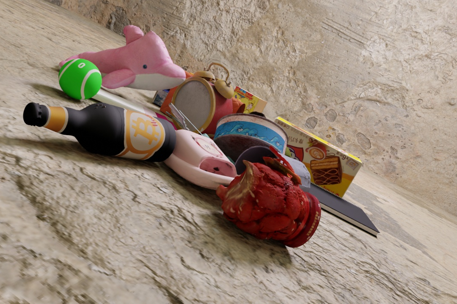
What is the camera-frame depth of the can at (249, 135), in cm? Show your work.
Edges: (214, 141), (284, 130)
Real size parallel to the image plane ≈ 12.4 cm
Apparent size = √((284 - 214)² + (141 - 130)²) = 71 px
Focal length ≈ 390 px
Depth = focal length · real size / apparent size = 390 · 12.4 / 71 = 68.1 cm
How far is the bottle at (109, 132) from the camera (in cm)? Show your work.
Edges: (24, 109), (174, 147)
Real size parallel to the image plane ≈ 18.0 cm
Apparent size = √((174 - 24)² + (147 - 109)²) = 155 px
Depth = focal length · real size / apparent size = 390 · 18.0 / 155 = 45.3 cm
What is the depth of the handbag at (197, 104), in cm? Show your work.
Edges: (182, 82), (242, 112)
Real size parallel to the image plane ≈ 15.2 cm
Apparent size = √((242 - 182)² + (112 - 82)²) = 67 px
Depth = focal length · real size / apparent size = 390 · 15.2 / 67 = 88.5 cm
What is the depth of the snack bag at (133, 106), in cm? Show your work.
Edges: (98, 91), (167, 120)
Real size parallel to the image plane ≈ 14.0 cm
Apparent size = √((167 - 98)² + (120 - 91)²) = 75 px
Depth = focal length · real size / apparent size = 390 · 14.0 / 75 = 72.8 cm
